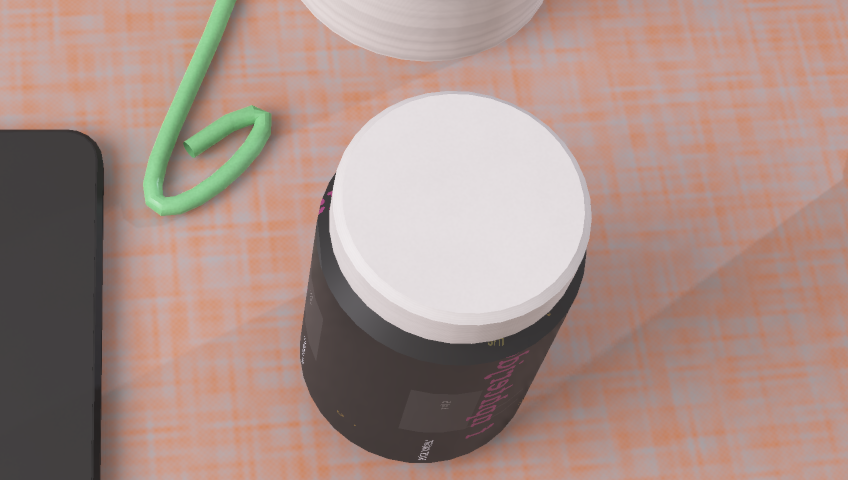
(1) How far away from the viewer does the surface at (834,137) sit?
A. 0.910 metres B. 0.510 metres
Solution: B. 0.510 metres
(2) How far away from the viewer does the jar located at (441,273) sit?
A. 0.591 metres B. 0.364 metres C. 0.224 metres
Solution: B. 0.364 metres
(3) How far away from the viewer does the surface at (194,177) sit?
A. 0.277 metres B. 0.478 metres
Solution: B. 0.478 metres
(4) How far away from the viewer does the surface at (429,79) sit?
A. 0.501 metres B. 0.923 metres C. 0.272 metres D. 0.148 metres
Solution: A. 0.501 metres
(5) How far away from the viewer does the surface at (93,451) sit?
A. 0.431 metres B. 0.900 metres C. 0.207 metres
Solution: A. 0.431 metres
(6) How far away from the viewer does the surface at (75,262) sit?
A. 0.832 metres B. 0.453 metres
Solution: B. 0.453 metres
